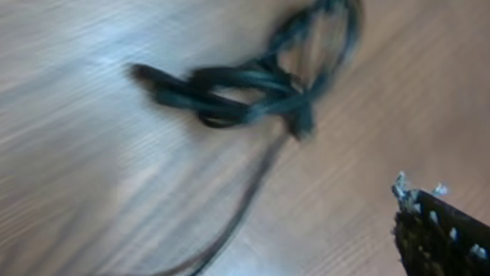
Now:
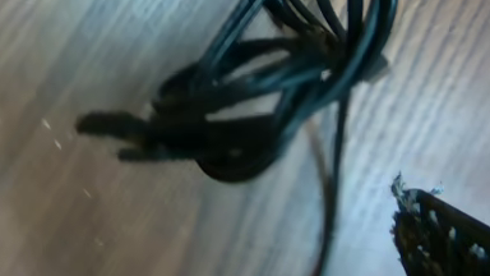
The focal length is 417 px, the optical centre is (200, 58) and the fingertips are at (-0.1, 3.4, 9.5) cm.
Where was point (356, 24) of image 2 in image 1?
[319, 78]
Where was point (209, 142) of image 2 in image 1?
[208, 101]
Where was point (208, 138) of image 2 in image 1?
[208, 100]
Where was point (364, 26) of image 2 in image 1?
[322, 80]
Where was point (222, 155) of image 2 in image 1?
[213, 112]
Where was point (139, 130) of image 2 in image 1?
[170, 85]
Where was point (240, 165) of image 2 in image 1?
[229, 120]
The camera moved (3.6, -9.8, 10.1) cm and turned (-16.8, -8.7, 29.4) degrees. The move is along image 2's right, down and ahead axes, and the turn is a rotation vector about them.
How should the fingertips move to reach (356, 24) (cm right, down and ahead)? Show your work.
Match in image 1: (319, 78)
Lens distortion: small
Corrected for the turn = (319, 78) rotated by (16.8, 8.7, -29.4) degrees = (358, -130)
Shift in y = -130 - 24 = -154 px
Pixels from centre = -130 - 58 = -188 px
Depth = (focal length * move down - pixels from centre * move ahead) / shift = (417 * (-9.8) - (-188) * 10.1) / (-154) = (-4086.6 - (-1898.8)) / (-154) = -2187.8 / (-154) = 14.2 cm
Right of the camera = (x - centre x) * depth / focal length = (356 - 200) * 14.2 / 417 = 5.3 cm
Down from the camera = (y - centre y) * depth / focal length = (24 - 58) * 14.2 / 417 = -1.2 cm
From the fingertips = (right, down, depth) - fingertips = (5.3, -1.2, 14.2) - (-0.1, 3.4, 9.5) = (5.4, -4.6, 4.7) cm
Between the fingers? no
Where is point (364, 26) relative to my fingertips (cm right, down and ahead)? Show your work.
Match in image 1: (322, 80)
Lens distortion: small
Corrected for the turn = (322, 80) rotated by (16.8, 8.7, -29.4) degrees = (362, -130)
Shift in y = -130 - 26 = -156 px
Pixels from centre = -130 - 58 = -188 px
Depth = (focal length * move down - pixels from centre * move ahead) / shift = (417 * (-9.8) - (-188) * 10.1) / (-156) = (-4086.6 - (-1898.8)) / (-156) = -2187.8 / (-156) = 14.0 cm
Right of the camera = (x - centre x) * depth / focal length = (364 - 200) * 14.0 / 417 = 5.5 cm
Down from the camera = (y - centre y) * depth / focal length = (26 - 58) * 14.0 / 417 = -1.1 cm
From the fingertips = (right, down, depth) - fingertips = (5.5, -1.1, 14.0) - (-0.1, 3.4, 9.5) = (5.6, -4.5, 4.5) cm
Between the fingers? no
